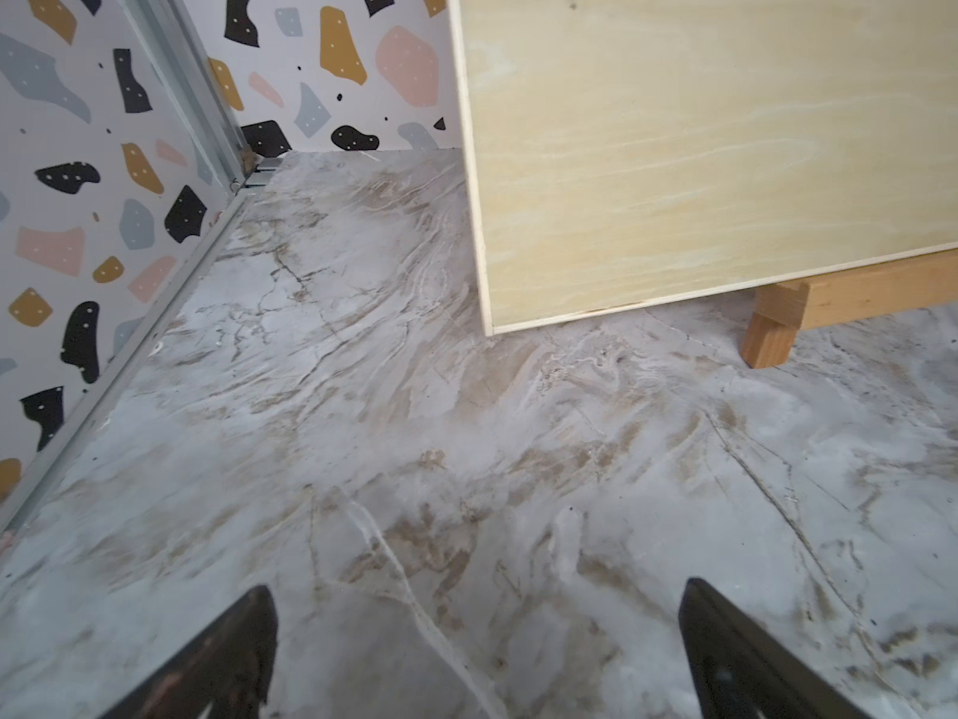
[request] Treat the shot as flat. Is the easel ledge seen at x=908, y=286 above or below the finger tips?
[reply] above
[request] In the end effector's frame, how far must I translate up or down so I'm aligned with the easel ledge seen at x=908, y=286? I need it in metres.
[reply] 0.039 m up
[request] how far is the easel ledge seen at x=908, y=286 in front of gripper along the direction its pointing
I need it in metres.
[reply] approximately 0.110 m
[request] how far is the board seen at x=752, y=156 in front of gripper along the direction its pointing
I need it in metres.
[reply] approximately 0.112 m
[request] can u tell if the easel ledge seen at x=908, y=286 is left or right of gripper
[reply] right
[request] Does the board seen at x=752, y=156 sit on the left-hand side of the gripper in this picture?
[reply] nope
